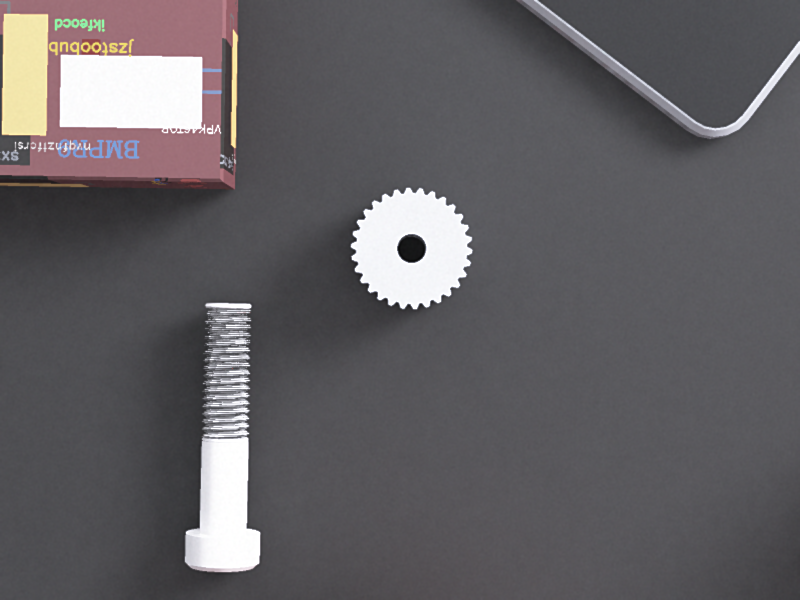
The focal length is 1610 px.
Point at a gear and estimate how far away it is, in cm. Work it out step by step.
Location: (417, 224)
Edge pixels: (353, 248), (469, 248)
Size in pixels = 469 − 353 = 116 px
Physical size ≈ 2.8 cm
Distance = focal length × physical size / size in pixels = 1610 × 2.8 / 116 = 38.9 cm
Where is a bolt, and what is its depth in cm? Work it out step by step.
Location: (224, 453)
Edge pixels: (221, 571), (229, 304)
Size in pixels = √((229 − 221)² + (571 − 304)²) = 267 px
Physical size ≈ 6.6 cm
Distance = focal length × physical size / size in pixels = 1610 × 6.6 / 267 = 39.8 cm
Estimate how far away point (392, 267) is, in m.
0.394
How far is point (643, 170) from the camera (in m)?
0.415
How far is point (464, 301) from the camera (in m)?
0.415
